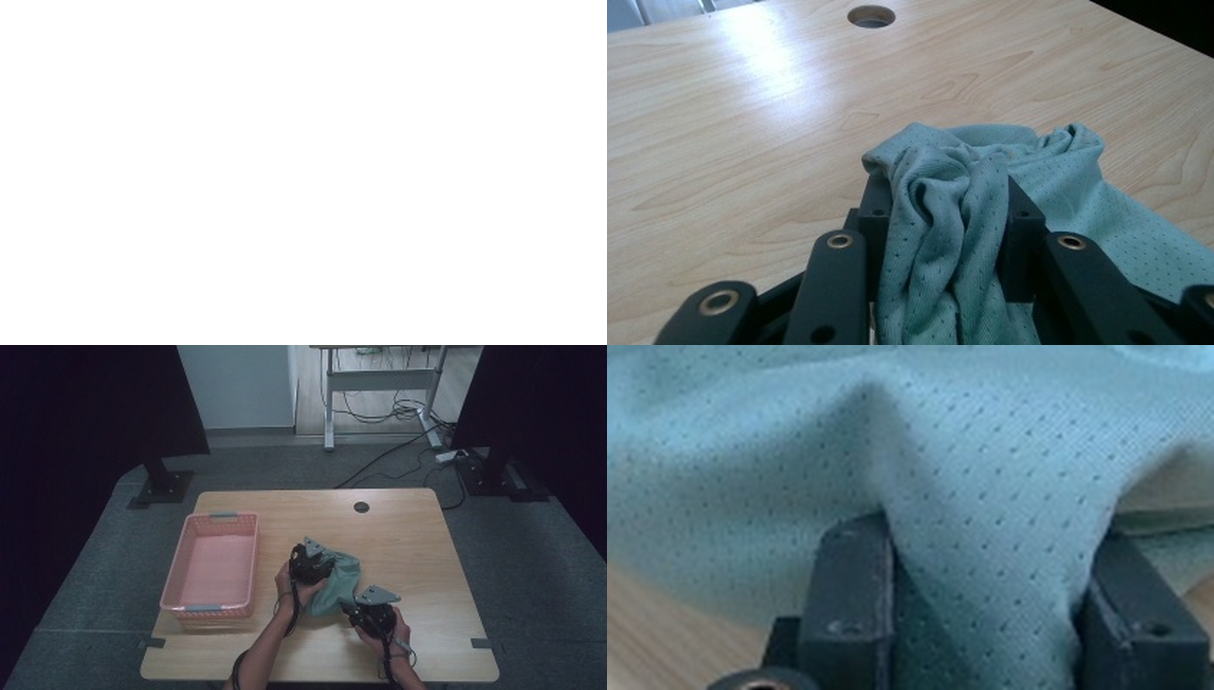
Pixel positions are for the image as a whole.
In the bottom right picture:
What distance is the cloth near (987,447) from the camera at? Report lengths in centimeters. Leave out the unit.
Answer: 8.8
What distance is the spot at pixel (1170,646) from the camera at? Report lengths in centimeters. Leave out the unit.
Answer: 7.1
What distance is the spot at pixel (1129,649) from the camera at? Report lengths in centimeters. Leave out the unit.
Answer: 7.2
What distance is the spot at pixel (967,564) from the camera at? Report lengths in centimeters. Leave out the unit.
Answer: 8.5
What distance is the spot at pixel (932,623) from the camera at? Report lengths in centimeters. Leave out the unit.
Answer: 8.8
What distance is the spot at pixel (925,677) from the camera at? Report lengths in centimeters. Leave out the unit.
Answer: 8.9
